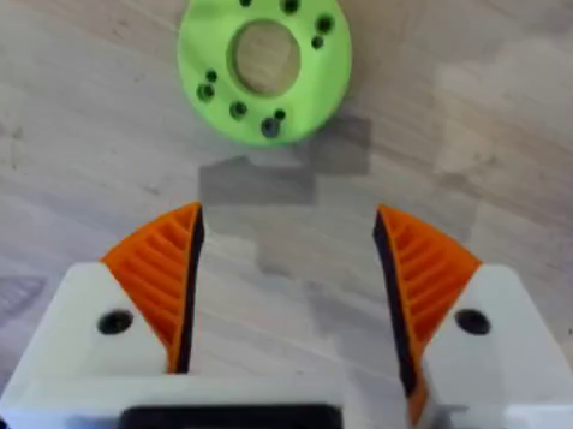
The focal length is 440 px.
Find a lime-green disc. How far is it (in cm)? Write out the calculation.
Location: (266, 120)
Edge pixels: (179, 73), (350, 73)
Size in pixels = 350 - 179 = 171 px
Actual size ≈ 8.5 cm
Distance from the camera = focal length × actual size / size in pixels = 440 × 8.5 / 171 = 21.9 cm
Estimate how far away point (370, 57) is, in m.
0.234
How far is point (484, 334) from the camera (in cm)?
11.3
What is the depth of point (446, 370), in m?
0.104
